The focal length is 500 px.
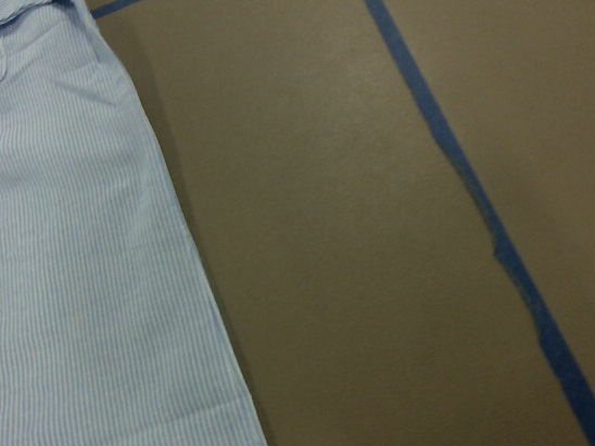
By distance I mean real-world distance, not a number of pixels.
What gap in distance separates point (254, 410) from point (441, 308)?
9.2 cm

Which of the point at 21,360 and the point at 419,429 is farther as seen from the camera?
the point at 21,360

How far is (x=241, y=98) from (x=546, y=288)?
186 millimetres

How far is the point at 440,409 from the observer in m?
0.203

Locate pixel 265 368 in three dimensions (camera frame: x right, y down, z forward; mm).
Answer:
(-14, 66, 225)

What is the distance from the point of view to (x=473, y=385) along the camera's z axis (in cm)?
20.4

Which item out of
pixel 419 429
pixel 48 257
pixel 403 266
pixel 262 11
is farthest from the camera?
pixel 262 11

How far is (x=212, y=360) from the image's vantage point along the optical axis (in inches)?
8.95

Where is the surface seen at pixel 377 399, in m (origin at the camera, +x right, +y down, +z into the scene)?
(0.033, 0.074, 0.210)

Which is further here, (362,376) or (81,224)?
(81,224)

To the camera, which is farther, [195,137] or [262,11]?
[262,11]

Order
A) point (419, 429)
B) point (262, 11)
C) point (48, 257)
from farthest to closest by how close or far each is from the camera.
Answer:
point (262, 11)
point (48, 257)
point (419, 429)

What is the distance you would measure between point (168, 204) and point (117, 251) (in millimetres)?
37

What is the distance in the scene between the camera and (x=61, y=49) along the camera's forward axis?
0.332 m

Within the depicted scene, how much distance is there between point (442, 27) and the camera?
28.0 centimetres

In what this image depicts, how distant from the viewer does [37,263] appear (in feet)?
0.887

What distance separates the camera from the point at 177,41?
0.319 m

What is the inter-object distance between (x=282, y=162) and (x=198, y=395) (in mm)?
124

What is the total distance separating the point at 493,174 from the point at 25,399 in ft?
0.821

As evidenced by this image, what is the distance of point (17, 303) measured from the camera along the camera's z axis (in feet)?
0.865

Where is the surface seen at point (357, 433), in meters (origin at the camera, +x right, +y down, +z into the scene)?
(0.025, 0.087, 0.206)

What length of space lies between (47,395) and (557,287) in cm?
23.9

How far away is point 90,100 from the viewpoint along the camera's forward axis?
0.314m
